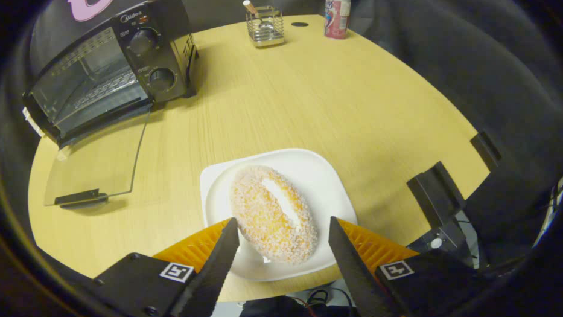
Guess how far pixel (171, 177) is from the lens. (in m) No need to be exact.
0.22 m
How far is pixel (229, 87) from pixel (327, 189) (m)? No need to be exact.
0.26 m
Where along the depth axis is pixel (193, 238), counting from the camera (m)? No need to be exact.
0.11 m
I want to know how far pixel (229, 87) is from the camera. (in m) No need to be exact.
0.32 m
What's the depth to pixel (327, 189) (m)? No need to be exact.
0.19 m
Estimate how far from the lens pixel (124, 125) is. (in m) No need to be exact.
0.28 m
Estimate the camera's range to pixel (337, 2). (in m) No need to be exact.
0.32 m
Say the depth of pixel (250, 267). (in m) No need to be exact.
0.15 m
